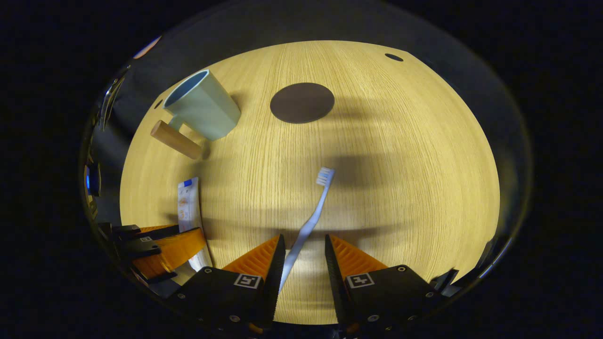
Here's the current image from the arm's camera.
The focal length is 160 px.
Prompt: Estimate the distance between the camera and the toothbrush at (x=311, y=221). (Unit: mm)
Response: 136 millimetres

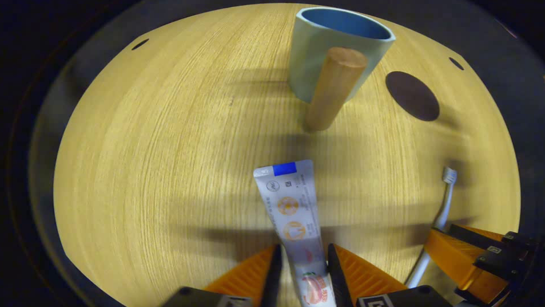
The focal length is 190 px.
Prompt: Estimate the distance between the camera and the coaster at (x=412, y=87). (Unit: mm)
Response: 197 millimetres

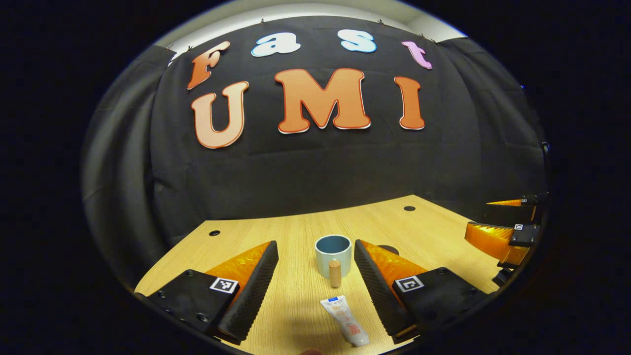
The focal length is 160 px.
Prompt: Estimate the distance between the camera and the surface at (x=186, y=129). (Unit: mm)
Response: 589 millimetres

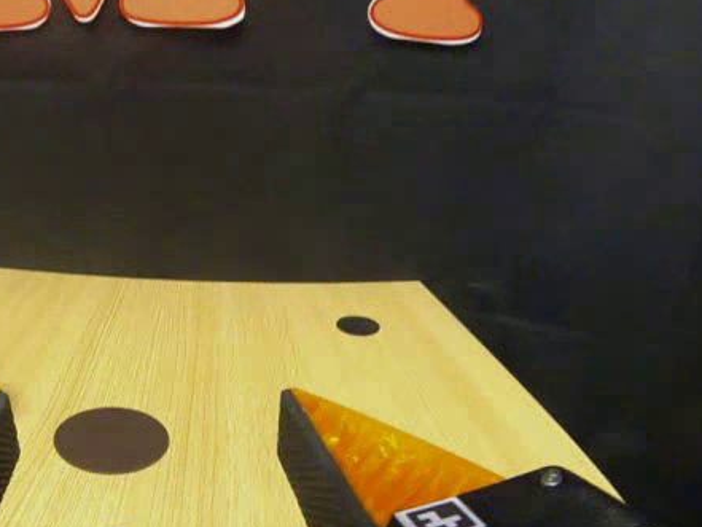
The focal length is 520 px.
Prompt: Estimate the distance between the camera and the dark round coaster at (x=109, y=438). (Unit: mm)
Response: 334 millimetres

